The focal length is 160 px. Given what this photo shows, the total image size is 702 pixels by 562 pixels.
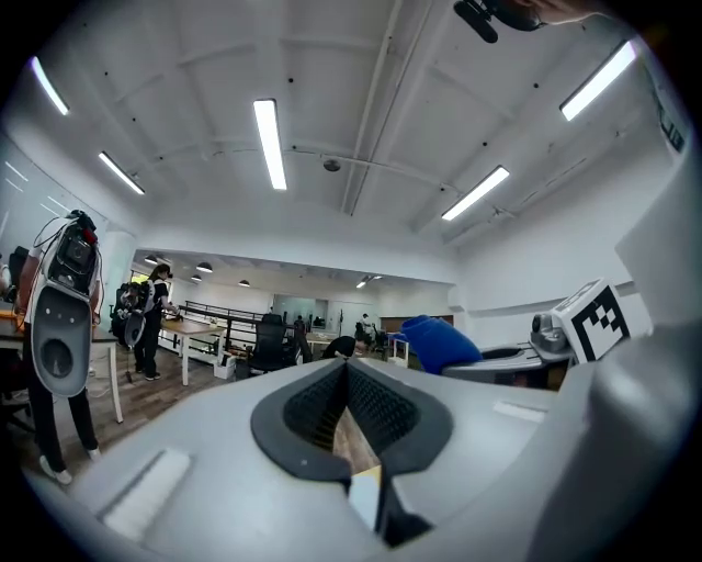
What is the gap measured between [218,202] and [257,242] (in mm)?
1479

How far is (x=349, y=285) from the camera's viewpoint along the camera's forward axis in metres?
5.364

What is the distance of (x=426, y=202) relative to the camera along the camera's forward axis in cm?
307.3

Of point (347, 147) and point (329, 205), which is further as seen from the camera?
point (329, 205)

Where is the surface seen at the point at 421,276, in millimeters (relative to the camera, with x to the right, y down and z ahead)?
(1699, -26, 3527)

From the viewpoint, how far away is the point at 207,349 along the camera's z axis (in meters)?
2.474

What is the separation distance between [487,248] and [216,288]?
25.361 ft

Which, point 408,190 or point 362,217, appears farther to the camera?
point 362,217

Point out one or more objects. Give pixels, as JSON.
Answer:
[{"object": "cloth", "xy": [439, 344]}]

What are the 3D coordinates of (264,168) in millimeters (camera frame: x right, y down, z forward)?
(-1534, -2058, 2616)

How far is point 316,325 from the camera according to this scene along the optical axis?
195.20 inches

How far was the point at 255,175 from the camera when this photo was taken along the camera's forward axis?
9.025ft

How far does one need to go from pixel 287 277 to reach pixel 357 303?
7.692 feet

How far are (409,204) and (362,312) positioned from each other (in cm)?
345.5

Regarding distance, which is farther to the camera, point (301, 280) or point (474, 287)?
point (301, 280)

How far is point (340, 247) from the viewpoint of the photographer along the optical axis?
3.325 meters

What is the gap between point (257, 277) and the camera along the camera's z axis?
483.9cm

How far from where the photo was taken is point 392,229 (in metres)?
3.668
